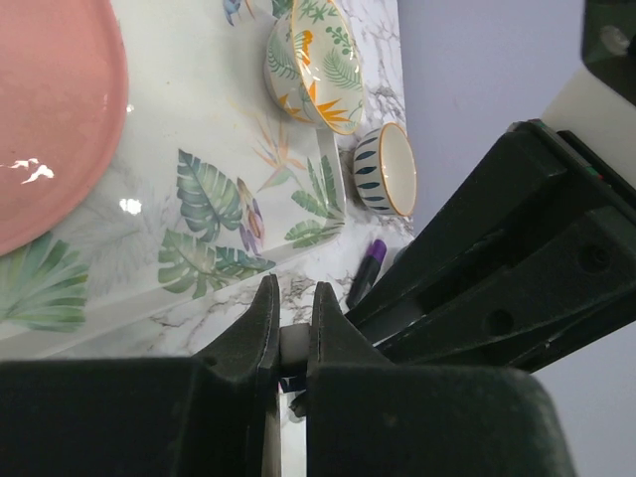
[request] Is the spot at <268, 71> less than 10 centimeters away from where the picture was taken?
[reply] No
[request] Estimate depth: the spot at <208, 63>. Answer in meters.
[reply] 0.283 meters
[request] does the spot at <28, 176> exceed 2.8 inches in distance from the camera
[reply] Yes
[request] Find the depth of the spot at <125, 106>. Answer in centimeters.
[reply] 20.9 centimeters
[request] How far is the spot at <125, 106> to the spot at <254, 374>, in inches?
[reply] 7.7 inches
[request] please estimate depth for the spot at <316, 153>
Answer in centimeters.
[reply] 40.3 centimeters
